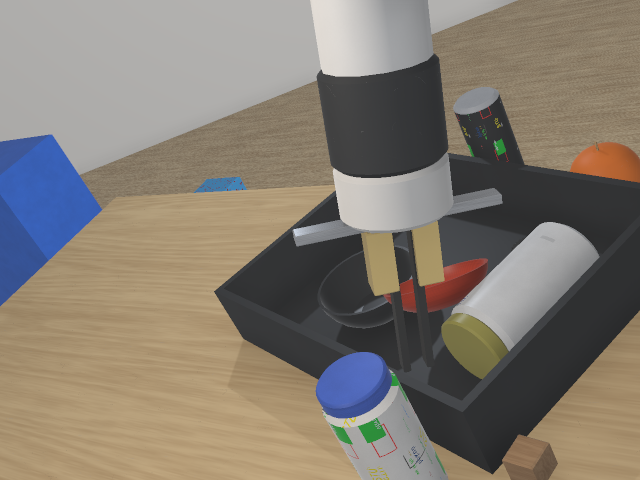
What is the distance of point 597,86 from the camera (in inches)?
116.25

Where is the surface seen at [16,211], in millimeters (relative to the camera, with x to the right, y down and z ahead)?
(-863, -81, 2475)

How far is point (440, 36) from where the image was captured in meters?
3.930

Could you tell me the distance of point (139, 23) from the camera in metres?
4.042

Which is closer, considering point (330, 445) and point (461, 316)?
point (461, 316)

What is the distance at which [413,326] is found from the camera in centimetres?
90.7

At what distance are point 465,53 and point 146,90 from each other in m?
1.563

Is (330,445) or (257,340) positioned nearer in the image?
(330,445)

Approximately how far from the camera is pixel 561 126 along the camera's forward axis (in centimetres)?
284.0

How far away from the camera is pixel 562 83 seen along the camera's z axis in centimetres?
307.6

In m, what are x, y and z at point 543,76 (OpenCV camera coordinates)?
(0.817, -0.598, 3.182)

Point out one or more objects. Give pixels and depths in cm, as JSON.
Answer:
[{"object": "jar", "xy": [376, 421], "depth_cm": 64.7}]

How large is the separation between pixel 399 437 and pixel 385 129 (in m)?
0.310

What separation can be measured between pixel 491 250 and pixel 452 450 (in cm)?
28.0

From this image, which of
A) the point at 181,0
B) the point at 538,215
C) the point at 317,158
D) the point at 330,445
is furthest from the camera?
the point at 181,0

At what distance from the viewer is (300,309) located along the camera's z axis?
1.023m

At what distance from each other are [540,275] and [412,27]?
0.408 meters

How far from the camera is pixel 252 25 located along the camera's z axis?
13.182ft
